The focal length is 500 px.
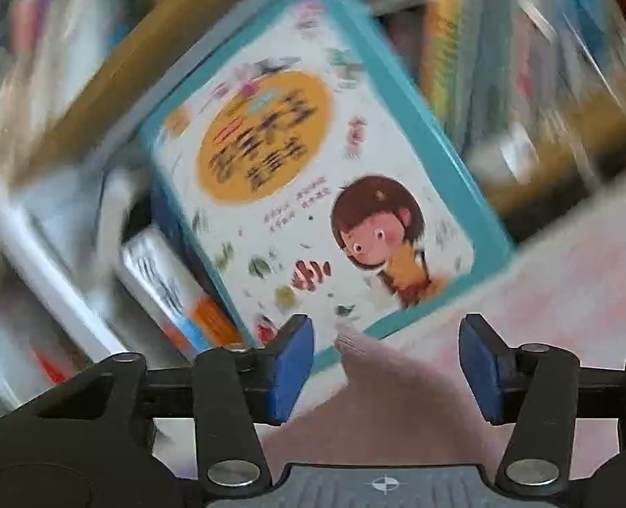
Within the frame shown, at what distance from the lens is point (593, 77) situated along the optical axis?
0.351 metres

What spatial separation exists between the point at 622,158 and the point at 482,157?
0.359 feet

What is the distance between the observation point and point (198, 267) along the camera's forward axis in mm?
508

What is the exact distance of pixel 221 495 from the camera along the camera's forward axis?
2.24 inches

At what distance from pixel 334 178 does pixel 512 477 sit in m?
0.357

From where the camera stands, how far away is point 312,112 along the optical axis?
398 millimetres

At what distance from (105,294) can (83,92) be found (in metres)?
0.216

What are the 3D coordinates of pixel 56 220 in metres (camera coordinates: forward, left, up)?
(0.528, 0.295, 0.031)

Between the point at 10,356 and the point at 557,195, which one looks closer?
the point at 557,195

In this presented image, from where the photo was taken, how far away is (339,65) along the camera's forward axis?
14.95 inches

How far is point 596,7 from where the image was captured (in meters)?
0.344

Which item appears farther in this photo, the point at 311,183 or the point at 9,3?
the point at 9,3

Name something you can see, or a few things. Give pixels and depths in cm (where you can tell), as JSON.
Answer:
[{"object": "teal-edged picture book", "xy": [318, 174], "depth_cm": 40.6}, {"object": "pink cloth", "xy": [400, 405]}]

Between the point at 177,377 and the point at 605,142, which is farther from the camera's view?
the point at 605,142

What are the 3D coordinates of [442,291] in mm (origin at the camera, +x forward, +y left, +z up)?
(372, -96, -29)

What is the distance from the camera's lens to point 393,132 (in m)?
0.372

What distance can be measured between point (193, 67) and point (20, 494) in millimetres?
446

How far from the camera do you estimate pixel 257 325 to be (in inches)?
18.19
